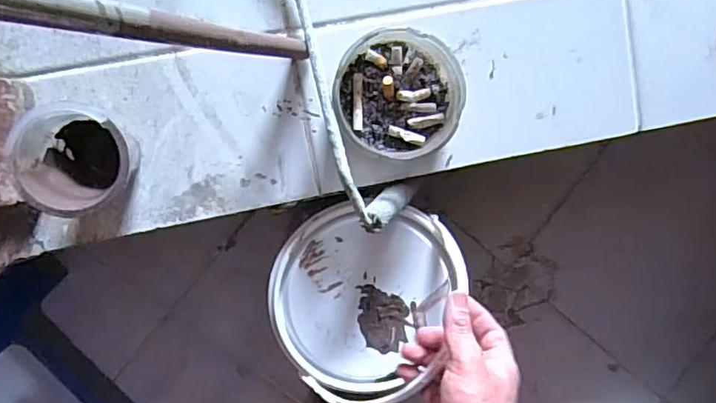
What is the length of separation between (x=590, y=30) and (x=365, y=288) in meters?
0.317

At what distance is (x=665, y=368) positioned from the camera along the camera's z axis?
788 mm

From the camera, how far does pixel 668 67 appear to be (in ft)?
1.717

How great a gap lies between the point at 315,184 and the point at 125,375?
0.391 m

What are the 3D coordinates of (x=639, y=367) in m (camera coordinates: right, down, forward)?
(0.392, 0.231, 0.776)

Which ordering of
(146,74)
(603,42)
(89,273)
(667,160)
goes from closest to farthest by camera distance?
(146,74)
(603,42)
(89,273)
(667,160)

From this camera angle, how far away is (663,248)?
771mm

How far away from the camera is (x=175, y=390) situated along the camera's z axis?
2.304 ft

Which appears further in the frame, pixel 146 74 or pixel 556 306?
pixel 556 306

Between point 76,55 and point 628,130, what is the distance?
0.493 meters

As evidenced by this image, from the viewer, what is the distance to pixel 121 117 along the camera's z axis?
1.523 feet

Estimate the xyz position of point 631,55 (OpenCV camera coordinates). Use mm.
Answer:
(256, -136, 518)

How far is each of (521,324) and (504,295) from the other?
0.151 feet

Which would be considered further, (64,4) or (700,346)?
(700,346)

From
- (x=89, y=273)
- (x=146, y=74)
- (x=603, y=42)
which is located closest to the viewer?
(x=146, y=74)

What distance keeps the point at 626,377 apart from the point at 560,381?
93mm

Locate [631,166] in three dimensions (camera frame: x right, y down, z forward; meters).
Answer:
(0.371, -0.048, 0.753)

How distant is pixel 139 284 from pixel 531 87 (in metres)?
0.505

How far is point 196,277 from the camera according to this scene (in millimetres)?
700

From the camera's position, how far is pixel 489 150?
1.668ft

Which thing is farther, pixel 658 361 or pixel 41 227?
pixel 658 361

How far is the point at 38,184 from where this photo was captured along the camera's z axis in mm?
383

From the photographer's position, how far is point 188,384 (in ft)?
2.316
